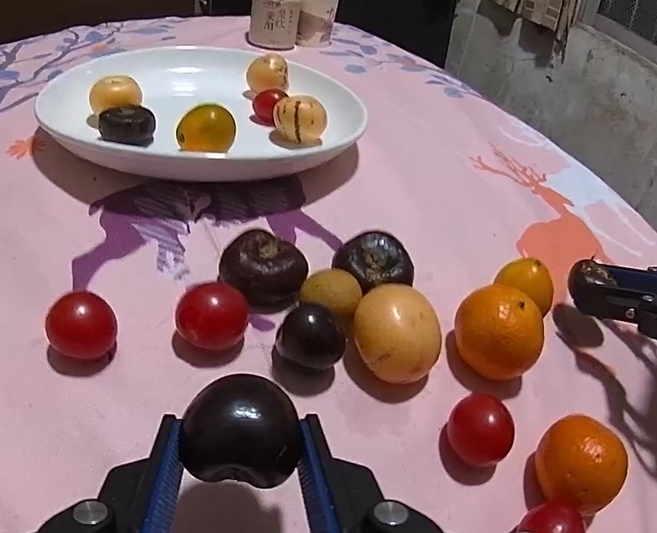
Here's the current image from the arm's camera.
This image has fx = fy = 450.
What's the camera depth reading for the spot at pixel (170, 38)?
53.2 centimetres

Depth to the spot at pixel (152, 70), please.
38.4 centimetres

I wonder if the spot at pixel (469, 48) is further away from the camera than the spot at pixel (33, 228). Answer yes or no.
Yes

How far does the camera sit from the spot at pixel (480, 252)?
29.5 centimetres

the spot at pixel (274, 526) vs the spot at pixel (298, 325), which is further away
The spot at pixel (298, 325)

